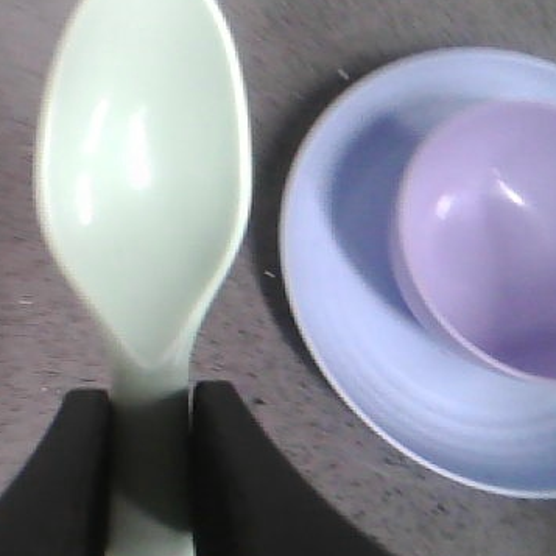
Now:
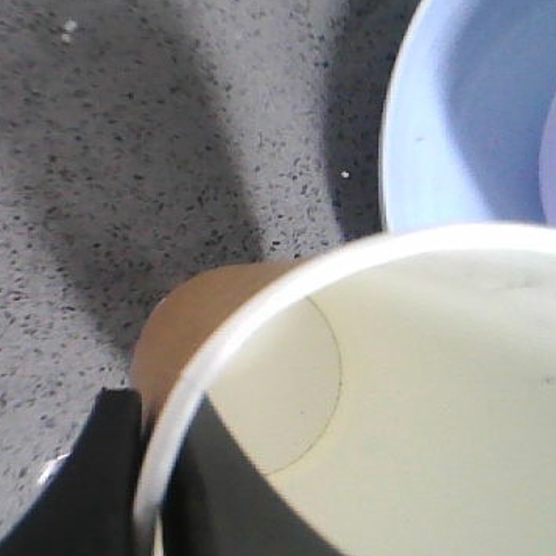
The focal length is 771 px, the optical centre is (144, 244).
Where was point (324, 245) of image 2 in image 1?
[260, 322]
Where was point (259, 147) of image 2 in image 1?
hidden
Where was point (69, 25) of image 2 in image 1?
hidden
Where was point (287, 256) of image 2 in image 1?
[234, 330]
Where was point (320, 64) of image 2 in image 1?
hidden
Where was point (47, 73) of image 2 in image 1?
hidden
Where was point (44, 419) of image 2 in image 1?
hidden
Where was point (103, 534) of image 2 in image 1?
on the gripper
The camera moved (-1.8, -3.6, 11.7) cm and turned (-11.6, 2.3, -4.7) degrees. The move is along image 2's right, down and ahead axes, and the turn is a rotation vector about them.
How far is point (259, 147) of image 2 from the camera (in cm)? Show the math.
Match in image 1: hidden, so can't triangulate
Estimated depth ≈ 26.0 cm
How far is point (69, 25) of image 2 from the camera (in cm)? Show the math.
Match in image 1: hidden, so can't triangulate
Estimated depth ≈ 25.7 cm
